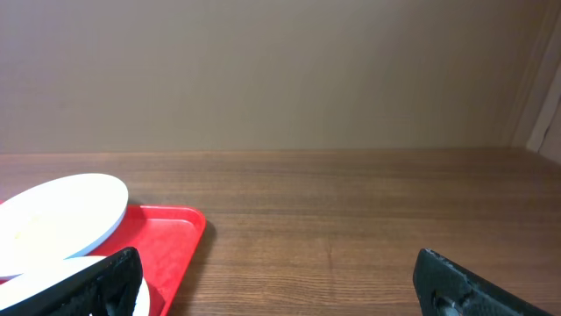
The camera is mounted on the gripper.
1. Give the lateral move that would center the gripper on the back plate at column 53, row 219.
Probably 12.6in to the left.
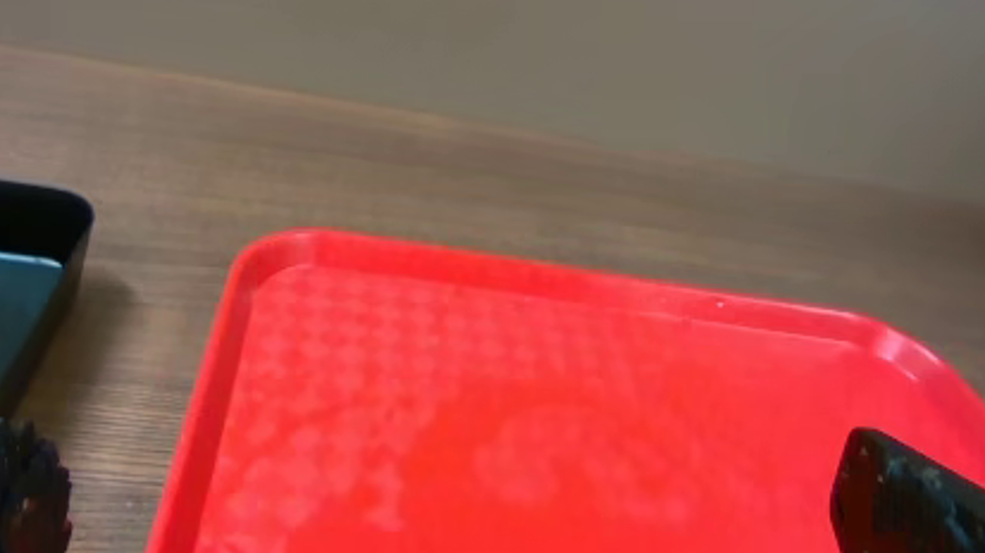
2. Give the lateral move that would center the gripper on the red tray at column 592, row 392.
Probably 2.7in to the right.
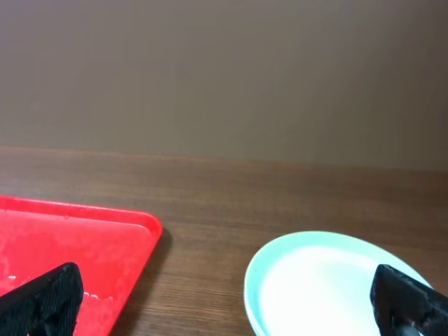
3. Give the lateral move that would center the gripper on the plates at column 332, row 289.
Probably 4.3in to the right.
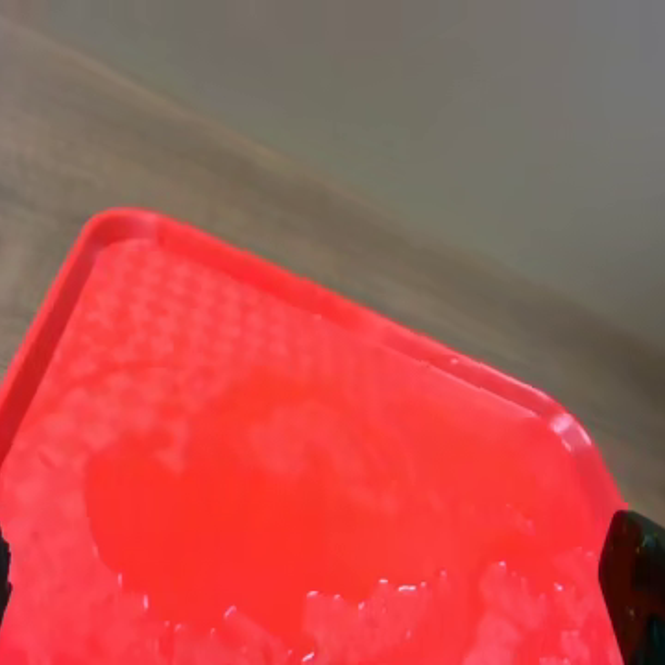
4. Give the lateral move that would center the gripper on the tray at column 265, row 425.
Probably 0.8in to the left.
